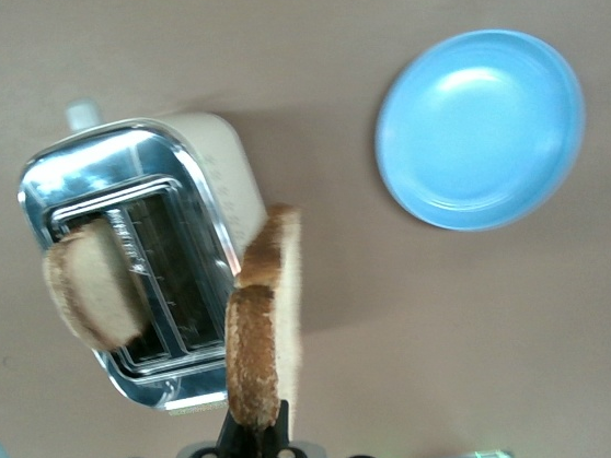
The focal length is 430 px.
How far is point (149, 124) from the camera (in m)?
0.299
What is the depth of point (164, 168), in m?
0.307
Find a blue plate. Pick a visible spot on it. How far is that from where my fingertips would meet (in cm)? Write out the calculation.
Where the fingertips would meet: pixel (259, 423), depth: about 16.4 cm
Blue plate: pixel (481, 122), depth: about 44.1 cm
Ahead = object depth - fingertip depth = 44.1 - 16.4 = 27.7 cm
Right of the fingertips: about 21.5 cm
Down from the fingertips: about -21.0 cm
Straight-line distance = sqrt(ahead^2 + right^2 + down^2) = sqrt(27.7^2 + 21.5^2 + (-21.0)^2) = 40.9 cm
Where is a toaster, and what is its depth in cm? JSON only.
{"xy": [169, 179], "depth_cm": 31.0}
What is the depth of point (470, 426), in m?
0.596
